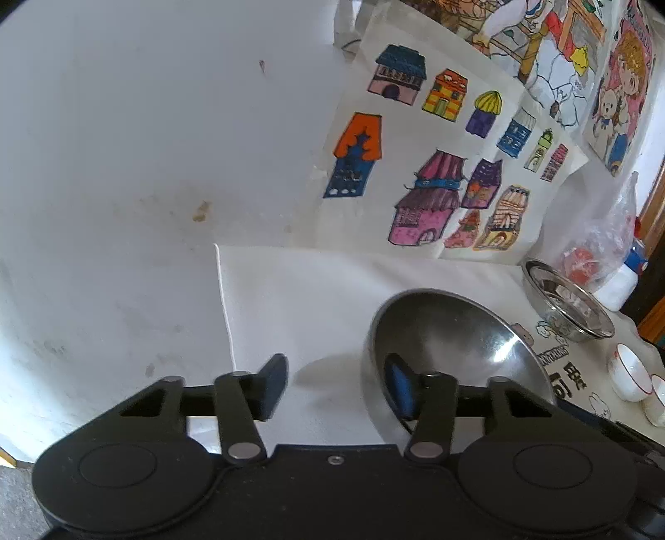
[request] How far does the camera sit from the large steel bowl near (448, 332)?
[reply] 0.181m
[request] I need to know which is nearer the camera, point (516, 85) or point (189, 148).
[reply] point (189, 148)
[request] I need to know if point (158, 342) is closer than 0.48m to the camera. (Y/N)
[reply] Y
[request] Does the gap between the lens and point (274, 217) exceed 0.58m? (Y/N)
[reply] N
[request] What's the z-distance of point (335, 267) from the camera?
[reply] 0.273m
